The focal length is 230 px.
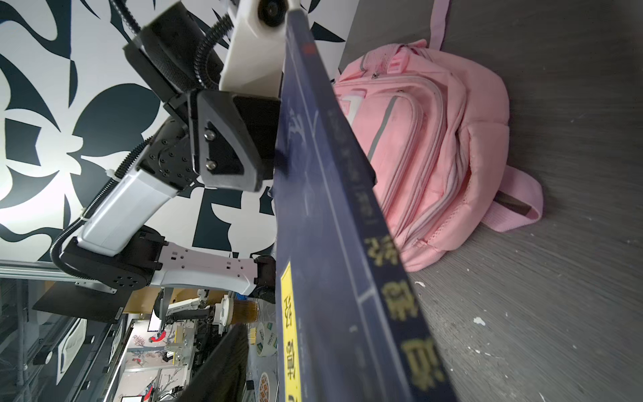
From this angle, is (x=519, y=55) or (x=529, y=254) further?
(x=519, y=55)

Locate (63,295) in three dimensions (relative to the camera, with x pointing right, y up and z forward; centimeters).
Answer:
(-67.0, -23.6, 60.4)

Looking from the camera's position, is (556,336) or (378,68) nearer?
(556,336)

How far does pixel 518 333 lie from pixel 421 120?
0.737ft

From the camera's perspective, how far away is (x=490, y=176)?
0.219m

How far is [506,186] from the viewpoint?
0.233 metres

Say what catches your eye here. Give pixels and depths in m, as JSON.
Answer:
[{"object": "pink backpack", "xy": [434, 139], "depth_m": 0.255}]

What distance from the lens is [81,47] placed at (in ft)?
1.629

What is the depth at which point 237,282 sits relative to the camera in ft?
1.500

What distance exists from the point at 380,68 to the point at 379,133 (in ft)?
0.449

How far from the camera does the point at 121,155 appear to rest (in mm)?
582

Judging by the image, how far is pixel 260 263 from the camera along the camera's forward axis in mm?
506

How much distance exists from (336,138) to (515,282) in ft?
0.868

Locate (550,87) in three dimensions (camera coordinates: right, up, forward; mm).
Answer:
(237, 106, 224)

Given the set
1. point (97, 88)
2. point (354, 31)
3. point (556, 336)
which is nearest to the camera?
point (556, 336)

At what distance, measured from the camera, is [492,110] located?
0.766ft

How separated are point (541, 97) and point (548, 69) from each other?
1.09 inches

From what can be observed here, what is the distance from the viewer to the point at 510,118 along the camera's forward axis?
25.0 centimetres
